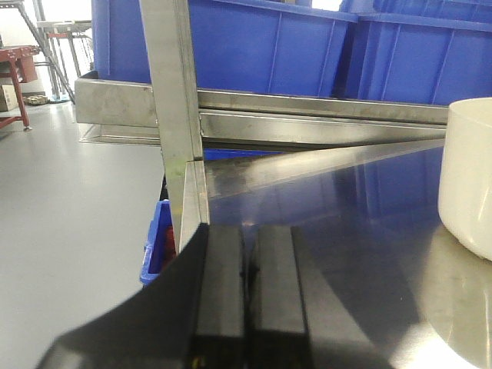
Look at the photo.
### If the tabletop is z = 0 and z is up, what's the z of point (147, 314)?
About 15.1 centimetres.

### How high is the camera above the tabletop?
About 20.1 centimetres.

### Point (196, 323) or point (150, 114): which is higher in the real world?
Point (196, 323).

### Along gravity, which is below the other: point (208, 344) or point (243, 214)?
Point (243, 214).

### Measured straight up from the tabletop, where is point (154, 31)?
About 18.6 centimetres.

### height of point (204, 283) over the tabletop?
About 14.7 centimetres.

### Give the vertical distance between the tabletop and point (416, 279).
About 0.0 centimetres.

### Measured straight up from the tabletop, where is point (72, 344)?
About 15.5 centimetres.

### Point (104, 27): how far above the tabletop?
About 19.0 centimetres.

